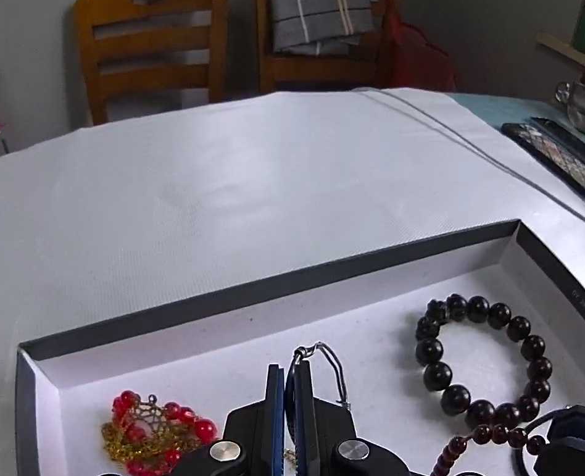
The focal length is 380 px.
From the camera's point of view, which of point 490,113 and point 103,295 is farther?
point 490,113

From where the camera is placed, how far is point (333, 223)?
0.267 meters

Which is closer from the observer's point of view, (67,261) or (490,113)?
(67,261)

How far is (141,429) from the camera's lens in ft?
0.458

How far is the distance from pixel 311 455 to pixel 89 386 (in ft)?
0.448

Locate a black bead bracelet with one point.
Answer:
(482, 357)

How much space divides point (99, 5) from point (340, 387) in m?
1.071

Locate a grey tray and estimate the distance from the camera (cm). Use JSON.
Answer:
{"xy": [293, 283], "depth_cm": 17.4}

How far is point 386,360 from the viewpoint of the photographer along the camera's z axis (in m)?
0.182

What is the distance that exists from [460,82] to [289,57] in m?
0.530

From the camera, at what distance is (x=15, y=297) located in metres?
0.197

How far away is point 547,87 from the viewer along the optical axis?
2.601ft

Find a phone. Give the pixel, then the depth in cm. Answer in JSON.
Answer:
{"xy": [563, 153], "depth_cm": 41.4}

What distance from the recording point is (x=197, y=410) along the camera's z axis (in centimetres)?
15.5

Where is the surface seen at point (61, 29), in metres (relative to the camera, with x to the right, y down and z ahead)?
(-0.631, -0.602, 0.798)

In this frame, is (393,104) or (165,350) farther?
(393,104)

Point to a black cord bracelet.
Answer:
(522, 469)

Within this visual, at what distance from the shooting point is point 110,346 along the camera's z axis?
15.0cm

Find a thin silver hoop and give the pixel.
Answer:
(332,369)

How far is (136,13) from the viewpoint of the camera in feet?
2.727

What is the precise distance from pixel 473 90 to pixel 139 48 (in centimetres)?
96.6

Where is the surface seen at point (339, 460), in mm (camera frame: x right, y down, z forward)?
(10, 46, 69)
